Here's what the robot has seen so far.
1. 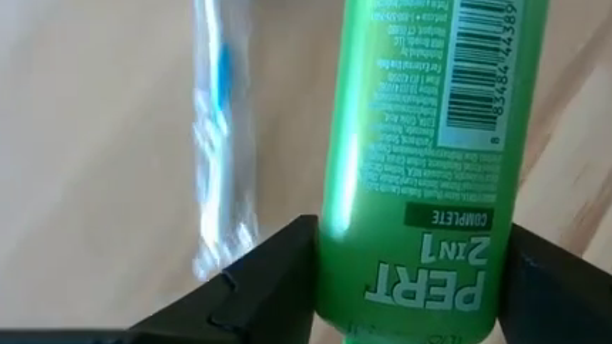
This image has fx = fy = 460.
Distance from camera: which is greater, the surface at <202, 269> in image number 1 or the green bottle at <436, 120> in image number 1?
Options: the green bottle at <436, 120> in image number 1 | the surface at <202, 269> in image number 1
the surface at <202, 269> in image number 1

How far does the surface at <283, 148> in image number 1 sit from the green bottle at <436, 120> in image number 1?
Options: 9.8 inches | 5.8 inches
5.8 inches

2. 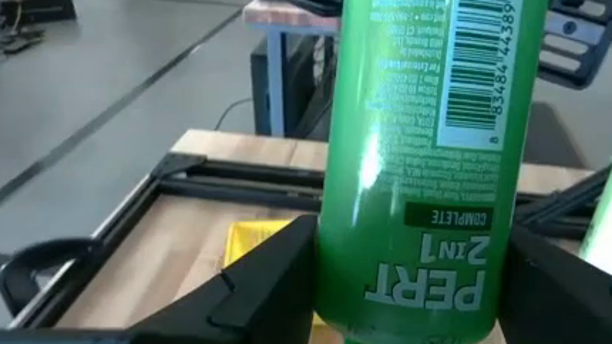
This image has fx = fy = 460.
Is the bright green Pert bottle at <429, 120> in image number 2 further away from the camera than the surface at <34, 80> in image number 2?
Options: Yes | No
No

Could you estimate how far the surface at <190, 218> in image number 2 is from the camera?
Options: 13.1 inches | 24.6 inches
24.6 inches

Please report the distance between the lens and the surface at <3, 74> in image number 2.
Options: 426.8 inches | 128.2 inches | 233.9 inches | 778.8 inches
128.2 inches

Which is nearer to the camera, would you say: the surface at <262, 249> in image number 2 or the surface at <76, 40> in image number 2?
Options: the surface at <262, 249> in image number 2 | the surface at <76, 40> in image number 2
the surface at <262, 249> in image number 2

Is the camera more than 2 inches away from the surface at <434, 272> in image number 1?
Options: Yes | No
Yes

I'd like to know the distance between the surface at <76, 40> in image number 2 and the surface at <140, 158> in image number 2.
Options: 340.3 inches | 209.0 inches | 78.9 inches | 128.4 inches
78.9 inches

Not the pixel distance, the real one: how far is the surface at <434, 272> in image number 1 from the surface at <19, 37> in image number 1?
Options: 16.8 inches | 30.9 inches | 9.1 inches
9.1 inches

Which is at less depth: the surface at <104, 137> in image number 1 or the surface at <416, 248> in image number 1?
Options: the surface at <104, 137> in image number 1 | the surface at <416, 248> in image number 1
the surface at <416, 248> in image number 1

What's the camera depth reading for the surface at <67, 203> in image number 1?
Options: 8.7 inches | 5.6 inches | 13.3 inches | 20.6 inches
8.7 inches

